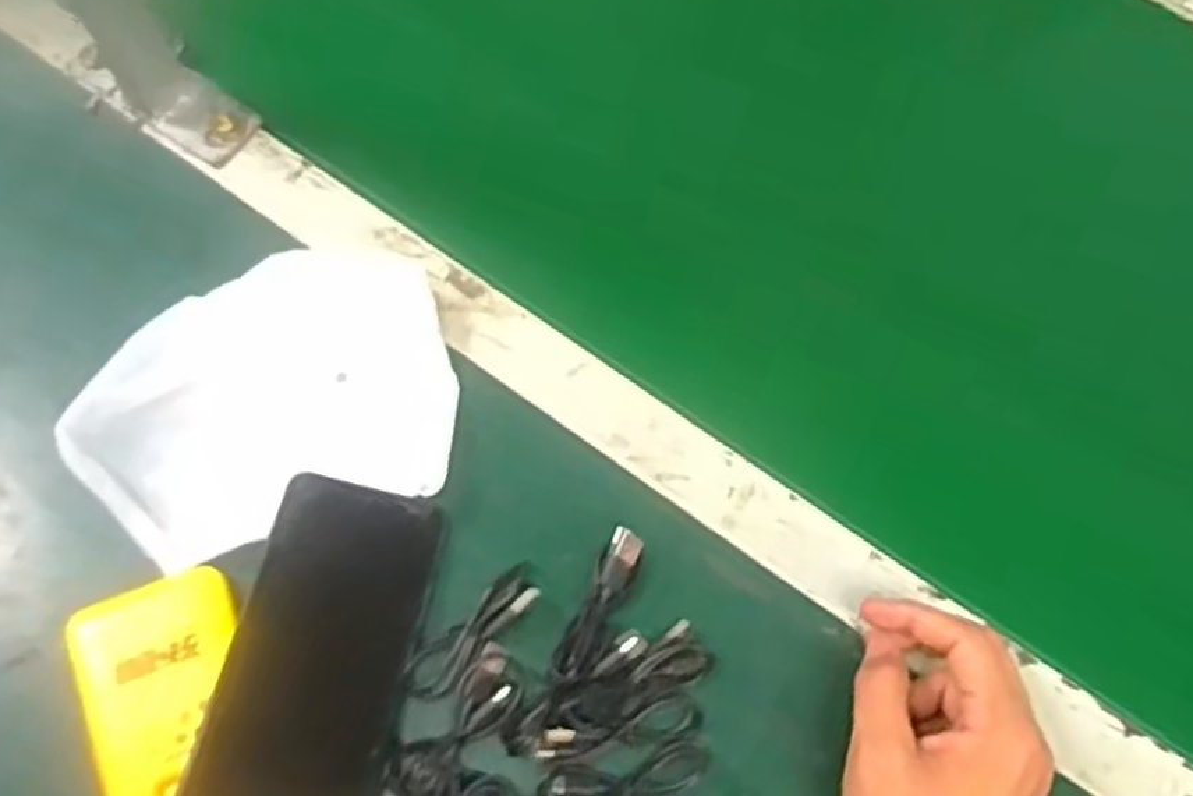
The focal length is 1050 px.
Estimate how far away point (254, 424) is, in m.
0.475
